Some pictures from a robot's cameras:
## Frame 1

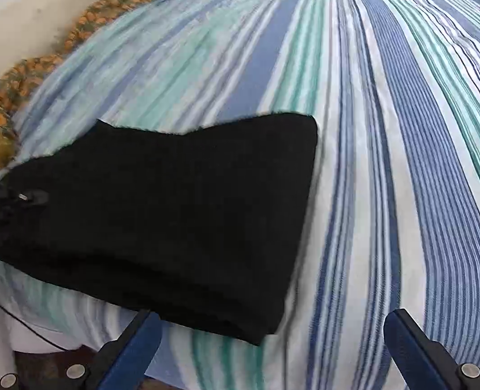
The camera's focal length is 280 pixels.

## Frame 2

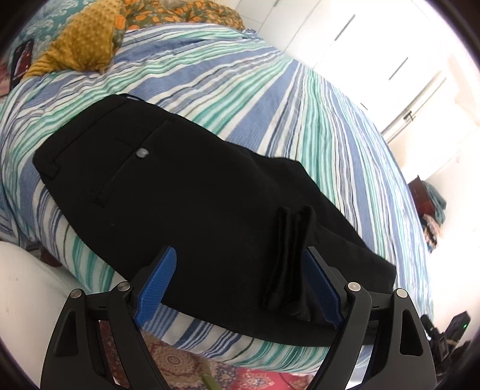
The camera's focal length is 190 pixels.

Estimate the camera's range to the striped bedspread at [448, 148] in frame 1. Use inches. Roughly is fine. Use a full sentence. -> The camera depth at the striped bedspread at [448, 148] in frame 1 is 8 inches.
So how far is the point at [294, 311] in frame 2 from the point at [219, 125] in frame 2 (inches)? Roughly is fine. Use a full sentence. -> Taking depth into account, the point at [294, 311] in frame 2 and the point at [219, 125] in frame 2 are 11 inches apart.
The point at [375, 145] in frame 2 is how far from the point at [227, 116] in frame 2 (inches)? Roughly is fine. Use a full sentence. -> A string stretched from the point at [227, 116] in frame 2 to the point at [375, 145] in frame 2 would measure 36 inches.
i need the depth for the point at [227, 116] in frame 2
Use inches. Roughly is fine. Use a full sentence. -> Looking through the camera, the point at [227, 116] in frame 2 is about 13 inches away.
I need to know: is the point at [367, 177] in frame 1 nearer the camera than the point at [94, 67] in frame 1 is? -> yep
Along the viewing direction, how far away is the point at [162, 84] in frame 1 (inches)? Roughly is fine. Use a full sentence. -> Along the camera's viewing axis, the point at [162, 84] in frame 1 is 18 inches out.
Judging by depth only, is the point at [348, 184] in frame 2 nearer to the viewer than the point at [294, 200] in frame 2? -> nope
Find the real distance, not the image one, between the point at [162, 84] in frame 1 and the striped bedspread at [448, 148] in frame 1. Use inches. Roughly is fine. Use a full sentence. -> A straight line from the point at [162, 84] in frame 1 to the striped bedspread at [448, 148] in frame 1 would be 17 inches long.
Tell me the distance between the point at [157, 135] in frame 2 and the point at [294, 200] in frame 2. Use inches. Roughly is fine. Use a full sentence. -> The point at [157, 135] in frame 2 and the point at [294, 200] in frame 2 sit about 7 inches from each other.
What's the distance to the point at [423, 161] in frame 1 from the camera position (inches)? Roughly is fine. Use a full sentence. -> The camera is separated from the point at [423, 161] in frame 1 by 7 inches.
